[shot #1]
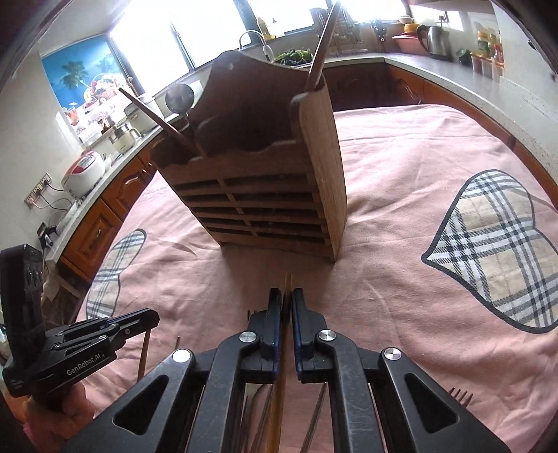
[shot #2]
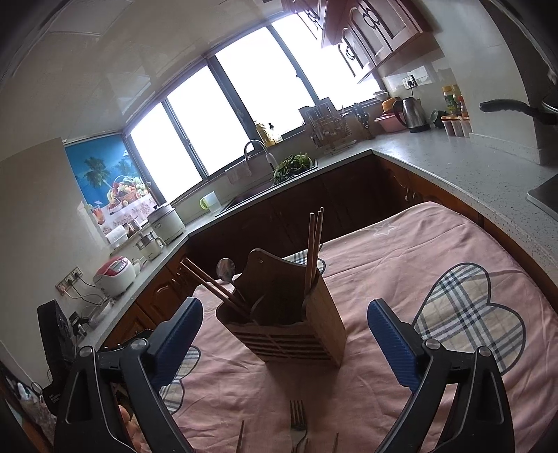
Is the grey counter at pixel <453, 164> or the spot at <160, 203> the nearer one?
grey counter at pixel <453, 164>
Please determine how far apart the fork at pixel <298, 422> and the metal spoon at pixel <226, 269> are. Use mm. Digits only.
250
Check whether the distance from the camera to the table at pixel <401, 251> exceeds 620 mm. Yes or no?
no
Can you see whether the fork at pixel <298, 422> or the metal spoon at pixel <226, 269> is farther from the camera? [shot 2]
metal spoon
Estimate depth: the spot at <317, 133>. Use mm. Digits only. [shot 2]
1430
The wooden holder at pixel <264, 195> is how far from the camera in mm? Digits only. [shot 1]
150
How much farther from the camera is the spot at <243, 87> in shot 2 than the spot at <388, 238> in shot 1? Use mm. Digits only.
1458
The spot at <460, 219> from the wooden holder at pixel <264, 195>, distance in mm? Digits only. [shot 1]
190
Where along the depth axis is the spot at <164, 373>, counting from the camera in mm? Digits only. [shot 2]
65
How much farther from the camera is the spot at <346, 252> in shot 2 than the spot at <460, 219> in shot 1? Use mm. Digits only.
333
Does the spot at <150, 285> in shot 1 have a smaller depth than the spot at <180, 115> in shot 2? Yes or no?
yes
